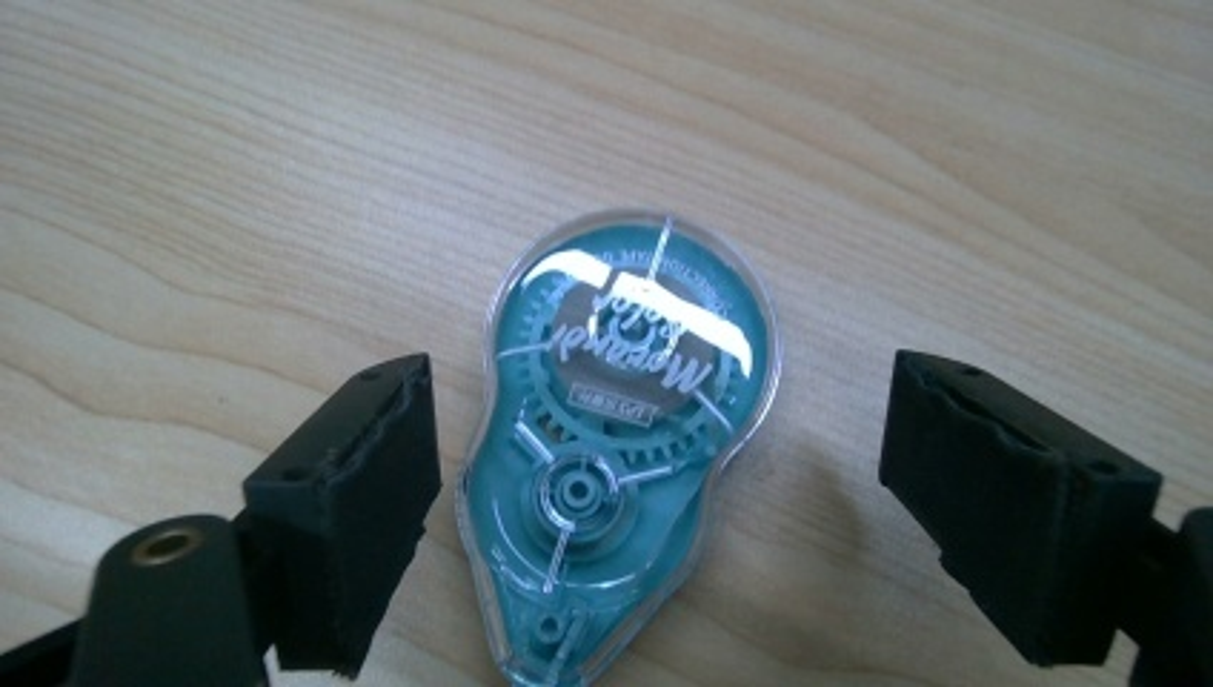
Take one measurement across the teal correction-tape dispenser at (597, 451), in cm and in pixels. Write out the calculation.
Actual size: about 4.1 cm
Endpoints: (479, 430), (718, 473)
Apparent size = sqrt((718 - 479)^2 + (473 - 430)^2) = 243 px
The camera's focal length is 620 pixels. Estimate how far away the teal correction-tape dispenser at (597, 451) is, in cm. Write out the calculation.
Distance from the camera = focal length * actual size / apparent size = 620 * 4.1 / 243 = 10.5 cm
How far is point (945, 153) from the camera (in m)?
0.141
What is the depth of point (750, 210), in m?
0.135
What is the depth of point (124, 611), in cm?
5.1
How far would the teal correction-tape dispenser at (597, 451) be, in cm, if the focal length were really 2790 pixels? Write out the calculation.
Distance from the camera = focal length * actual size / apparent size = 2790 * 4.1 / 243 = 47.1 cm
